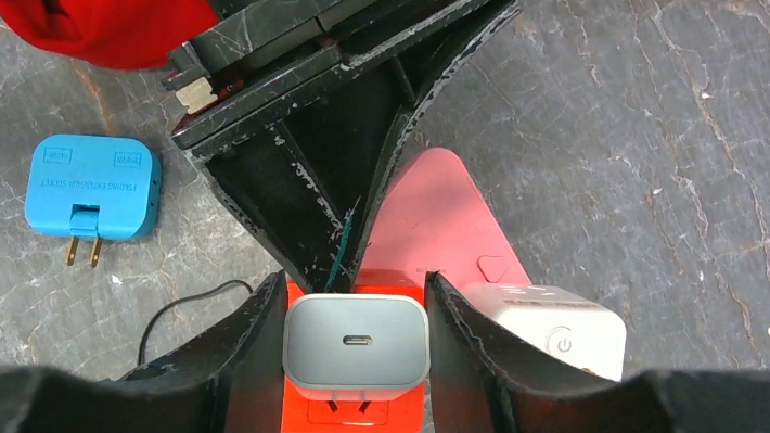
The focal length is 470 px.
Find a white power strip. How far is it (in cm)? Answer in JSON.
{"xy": [561, 321], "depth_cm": 18.5}
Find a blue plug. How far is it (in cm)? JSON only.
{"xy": [94, 174], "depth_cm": 25.6}
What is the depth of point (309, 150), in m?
0.14
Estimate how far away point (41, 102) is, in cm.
27.6
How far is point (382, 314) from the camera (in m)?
0.13
